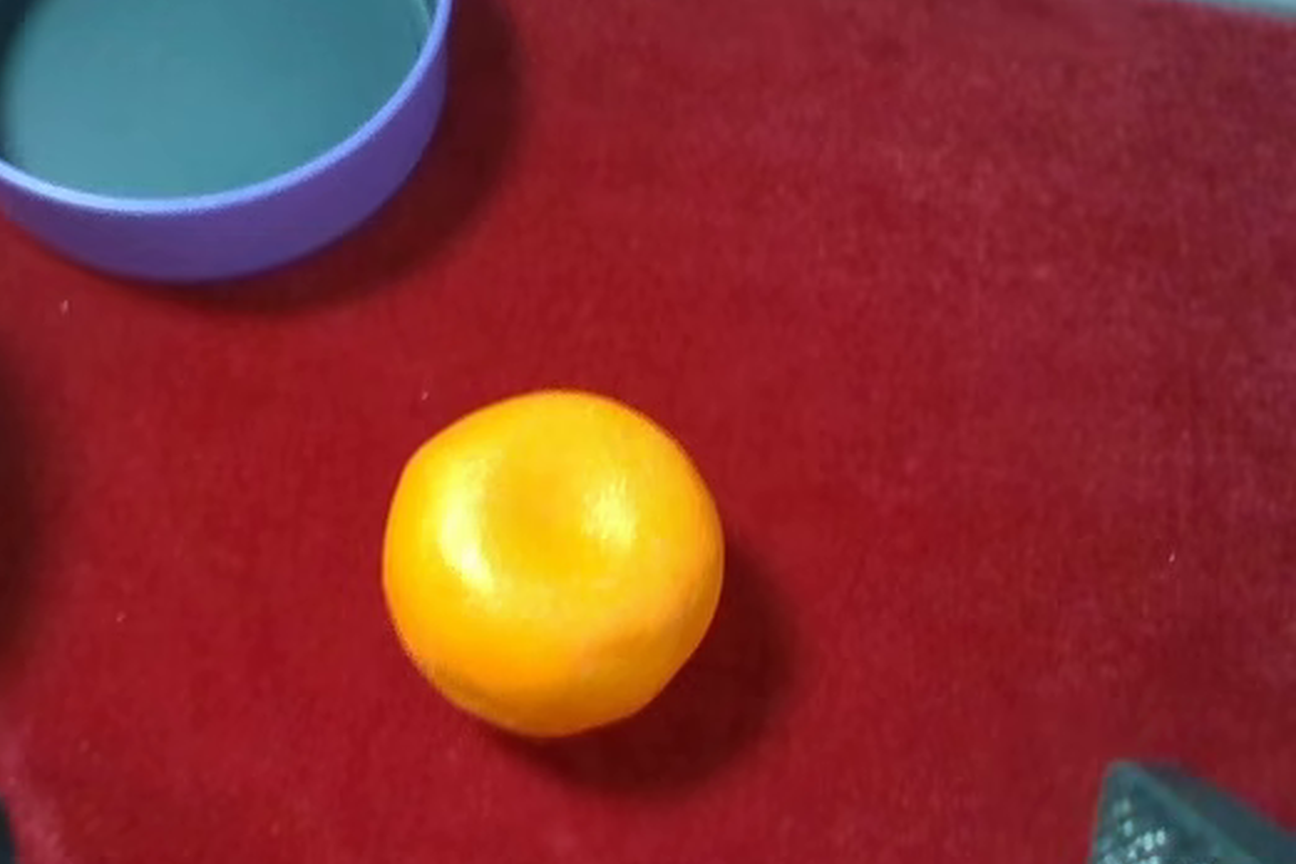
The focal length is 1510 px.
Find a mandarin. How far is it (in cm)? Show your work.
Pixel: (557, 559)
Endpoints: (390, 618), (715, 509)
Size in the image = √((715 - 390)² + (618 - 509)²) = 343 px
Actual size ≈ 7.3 cm
Depth = focal length × actual size / size in the image = 1510 × 7.3 / 343 = 32.1 cm
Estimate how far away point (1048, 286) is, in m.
0.40
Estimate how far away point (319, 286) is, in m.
0.40
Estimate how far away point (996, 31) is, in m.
0.43
